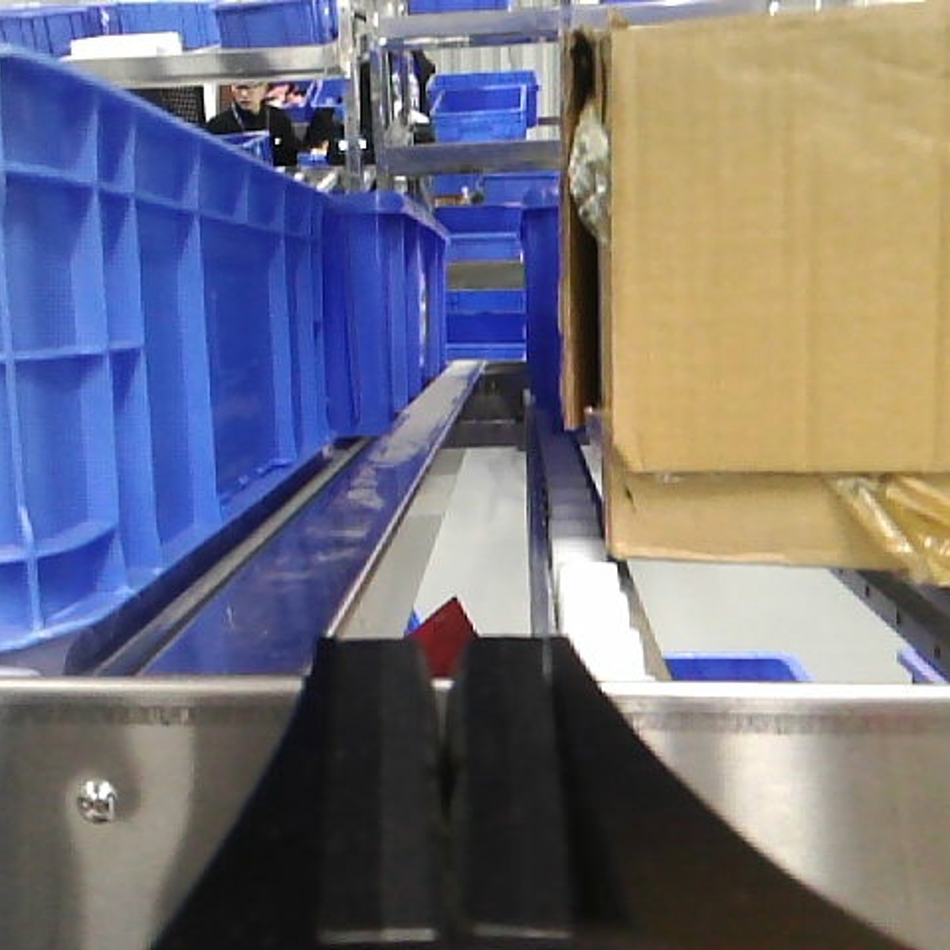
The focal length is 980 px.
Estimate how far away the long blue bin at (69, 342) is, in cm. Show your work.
Physical span: about 15.7 cm
Edge pixels: (69, 70), (69, 630)
Apparent span = 630 - 70 = 560 px
Depth = focal length * physical span / apparent span = 980 * 15.7 / 560 = 27.5 cm
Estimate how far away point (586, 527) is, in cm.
42.6
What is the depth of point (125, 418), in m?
0.319
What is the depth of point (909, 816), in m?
0.179
